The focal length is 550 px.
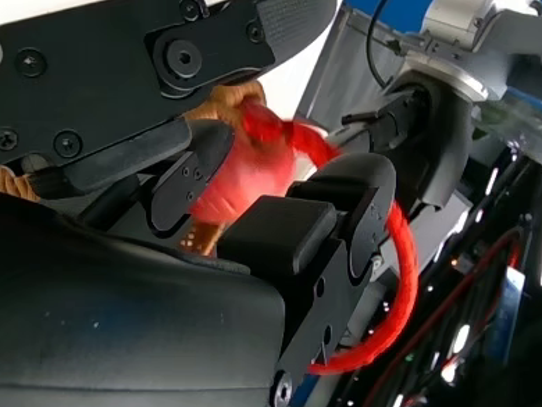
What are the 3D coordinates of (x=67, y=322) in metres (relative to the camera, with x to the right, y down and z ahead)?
(-0.022, 0.013, 0.062)

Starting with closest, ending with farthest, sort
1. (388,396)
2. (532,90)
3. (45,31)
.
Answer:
1. (45,31)
2. (532,90)
3. (388,396)

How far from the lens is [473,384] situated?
167.81 inches

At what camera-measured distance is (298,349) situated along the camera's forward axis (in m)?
0.107

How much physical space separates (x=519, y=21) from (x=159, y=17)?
0.314 meters

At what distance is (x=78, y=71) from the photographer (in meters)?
0.075

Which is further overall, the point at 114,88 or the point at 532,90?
the point at 532,90

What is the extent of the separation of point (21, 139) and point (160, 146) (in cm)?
2.2

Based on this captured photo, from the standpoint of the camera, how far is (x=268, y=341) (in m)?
0.091

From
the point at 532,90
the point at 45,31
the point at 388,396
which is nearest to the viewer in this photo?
the point at 45,31

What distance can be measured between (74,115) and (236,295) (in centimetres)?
3.5

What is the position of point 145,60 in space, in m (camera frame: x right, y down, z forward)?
(-0.019, -0.022, 0.081)

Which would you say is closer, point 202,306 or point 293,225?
point 202,306

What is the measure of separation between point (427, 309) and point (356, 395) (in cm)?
90.0

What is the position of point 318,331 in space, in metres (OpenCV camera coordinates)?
(0.010, 0.026, 0.115)

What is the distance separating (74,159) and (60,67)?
0.042 feet

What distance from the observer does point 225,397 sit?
3.34 inches

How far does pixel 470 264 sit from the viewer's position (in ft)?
15.572

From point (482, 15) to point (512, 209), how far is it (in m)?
4.933

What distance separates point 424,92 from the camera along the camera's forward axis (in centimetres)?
36.1

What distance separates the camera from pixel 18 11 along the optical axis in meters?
0.234

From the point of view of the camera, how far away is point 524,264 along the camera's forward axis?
4362 mm

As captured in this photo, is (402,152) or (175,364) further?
(402,152)
